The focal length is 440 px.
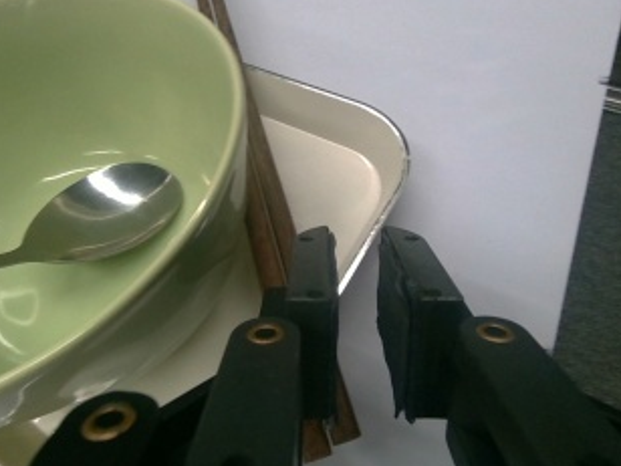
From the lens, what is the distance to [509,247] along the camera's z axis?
14.7cm

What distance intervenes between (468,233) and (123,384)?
4.78 inches

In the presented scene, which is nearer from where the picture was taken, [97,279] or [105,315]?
[105,315]

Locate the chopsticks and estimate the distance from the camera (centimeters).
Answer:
(259, 196), 14.7 centimeters

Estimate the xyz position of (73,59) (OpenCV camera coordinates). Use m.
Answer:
(-0.075, -0.055, 0.139)

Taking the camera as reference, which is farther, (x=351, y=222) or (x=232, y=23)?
(x=232, y=23)

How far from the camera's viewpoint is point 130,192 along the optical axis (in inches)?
5.69

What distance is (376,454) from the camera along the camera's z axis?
11.8cm

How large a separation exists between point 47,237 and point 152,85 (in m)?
0.057

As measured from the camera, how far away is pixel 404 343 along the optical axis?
0.080m

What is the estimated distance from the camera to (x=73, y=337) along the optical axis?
70mm

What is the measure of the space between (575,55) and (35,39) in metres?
0.212

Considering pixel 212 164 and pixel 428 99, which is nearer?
pixel 212 164

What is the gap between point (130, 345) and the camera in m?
0.086

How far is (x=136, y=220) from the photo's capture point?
0.458ft

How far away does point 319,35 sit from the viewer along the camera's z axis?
21.4cm

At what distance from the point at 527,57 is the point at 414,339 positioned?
0.566 ft

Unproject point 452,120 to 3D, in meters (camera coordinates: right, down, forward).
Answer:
(0.059, -0.046, 0.179)
